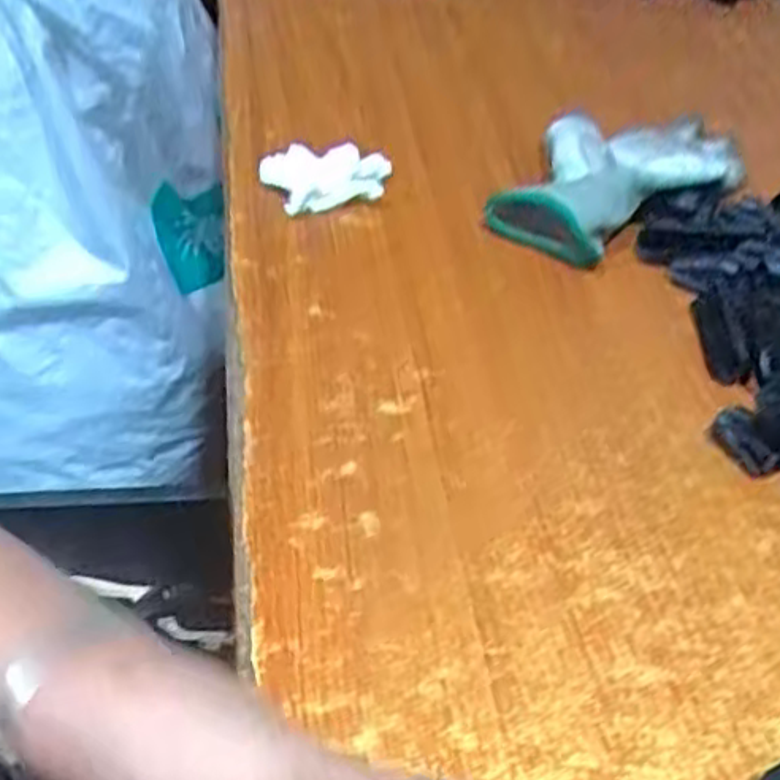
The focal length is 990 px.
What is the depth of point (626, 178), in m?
0.570
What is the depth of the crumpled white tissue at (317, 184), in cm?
56.4
